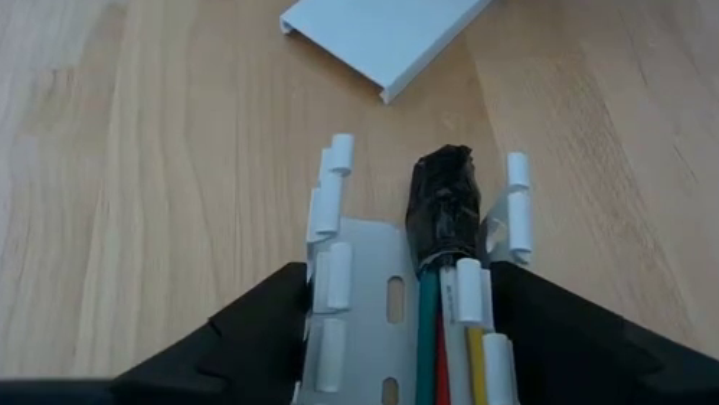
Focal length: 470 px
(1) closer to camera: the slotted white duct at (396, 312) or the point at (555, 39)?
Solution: the slotted white duct at (396, 312)
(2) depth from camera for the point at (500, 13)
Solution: 17.4 cm
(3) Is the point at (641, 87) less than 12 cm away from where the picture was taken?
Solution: nope
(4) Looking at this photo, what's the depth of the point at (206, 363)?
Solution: 6.1 cm
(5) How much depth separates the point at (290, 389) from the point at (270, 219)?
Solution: 4.8 cm
